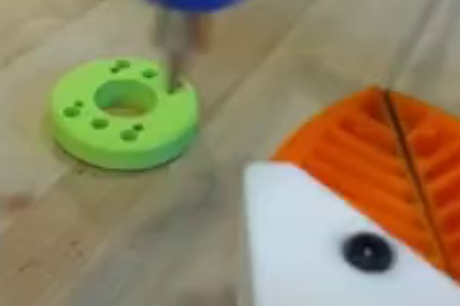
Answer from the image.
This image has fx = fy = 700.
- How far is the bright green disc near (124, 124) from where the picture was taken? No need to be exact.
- The bright green disc near (124, 124) sits 40 centimeters from the camera.
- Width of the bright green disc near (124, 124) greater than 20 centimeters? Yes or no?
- No
